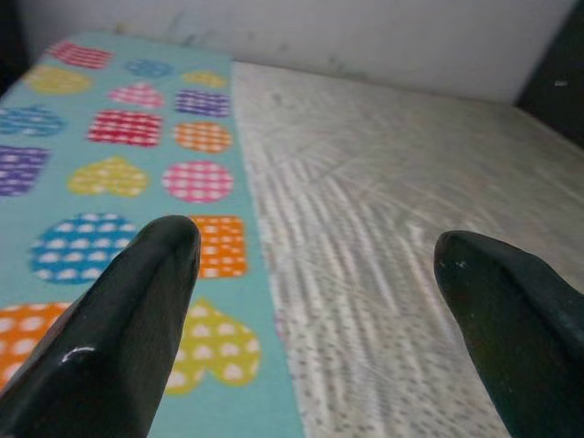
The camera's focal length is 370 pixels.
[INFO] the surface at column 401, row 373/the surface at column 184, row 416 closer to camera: the surface at column 184, row 416
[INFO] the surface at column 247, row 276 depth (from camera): 20.6 inches
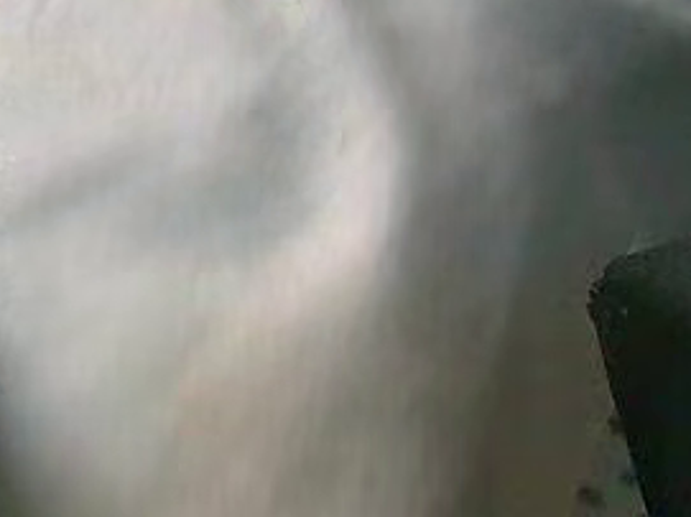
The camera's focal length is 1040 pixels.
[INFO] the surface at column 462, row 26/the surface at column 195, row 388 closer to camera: the surface at column 195, row 388
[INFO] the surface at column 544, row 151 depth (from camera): 5.5 inches
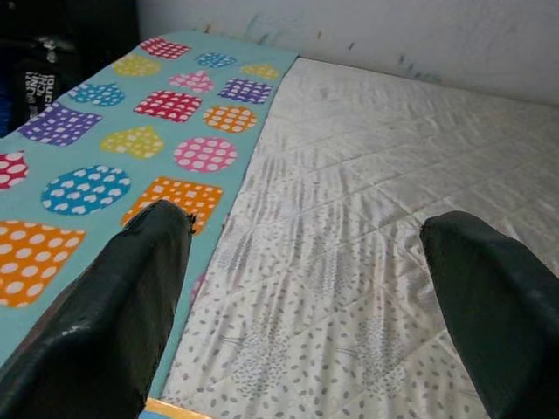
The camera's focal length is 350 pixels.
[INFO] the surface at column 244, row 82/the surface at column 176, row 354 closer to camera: the surface at column 176, row 354
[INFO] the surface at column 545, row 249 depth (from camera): 24.9 inches
